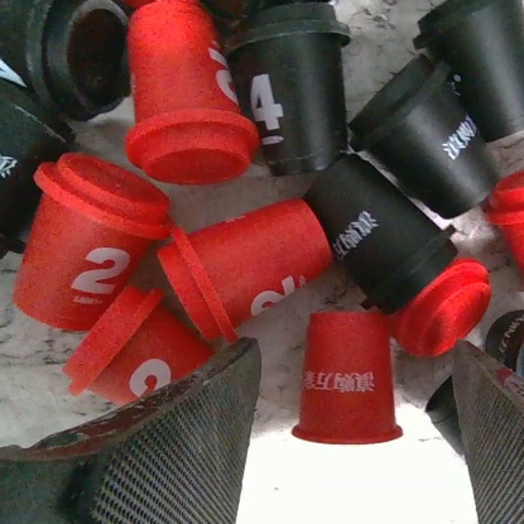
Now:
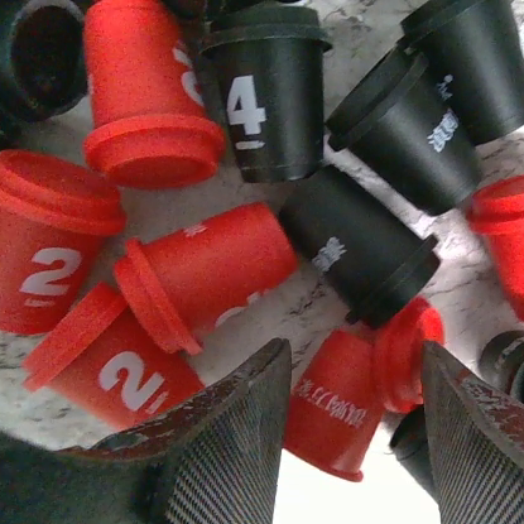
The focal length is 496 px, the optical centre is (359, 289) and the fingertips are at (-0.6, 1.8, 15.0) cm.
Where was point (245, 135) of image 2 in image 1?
[267, 131]
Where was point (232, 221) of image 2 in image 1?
[270, 212]
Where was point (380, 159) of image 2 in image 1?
[401, 161]
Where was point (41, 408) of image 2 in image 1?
[86, 402]
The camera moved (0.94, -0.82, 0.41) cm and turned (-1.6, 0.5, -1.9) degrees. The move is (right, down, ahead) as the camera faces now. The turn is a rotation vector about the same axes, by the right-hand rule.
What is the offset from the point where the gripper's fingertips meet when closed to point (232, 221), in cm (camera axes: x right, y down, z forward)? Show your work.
Same point in image 1: (270, 212)
Lens distortion: small
With the camera's turn undone = (270, 212) rotated by (1.6, -0.5, 1.9) degrees = (268, 195)
Parallax in x = 268 − 232 = 36 px
Pixels from centre = 268 − 359 = -91 px
Depth = (focal length × move right − pixels from centre × move ahead) ÷ parallax = (496 × 0.94 − (-91) × 0.41) ÷ 36 = (466.24 − (-37.31)) ÷ 36 = 503.55 ÷ 36 = 14.0 cm
Right of the camera = (x − centre x) × depth ÷ focal length = (232 − 359) × 14.0 ÷ 496 = -3.6 cm
Down from the camera = (y − centre y) × depth ÷ focal length = (221 − 289) × 14.0 ÷ 496 = -1.9 cm
From the fingertips = (right, down, depth) − fingertips = (-3.6, -1.9, 14.0) − (-0.6, 1.8, 15.0) = (-3.0, -3.7, -1.0) cm
Between the fingers? no
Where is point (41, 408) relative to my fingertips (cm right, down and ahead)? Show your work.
Same point in image 1: (86, 402)
Lens distortion: small
With the camera's turn undone = (86, 402) rotated by (1.6, -0.5, 1.9) degrees = (79, 379)
Parallax in x = 79 − 41 = 38 px
Pixels from centre = 79 − 359 = -280 px
Depth = (focal length × move right − pixels from centre × move ahead) ÷ parallax = (496 × 0.94 − (-280) × 0.41) ÷ 38 = (466.24 − (-114.8)) ÷ 38 = 581.04 ÷ 38 = 15.3 cm
Right of the camera ≈ -10.0 cm
Down from the camera ≈ 3.7 cm
From the fingertips = (right, down, depth) − fingertips = (-10.0, 3.7, 15.3) − (-0.6, 1.8, 15.0) = (-9.4, 1.9, 0.3) cm
Between the fingers? no
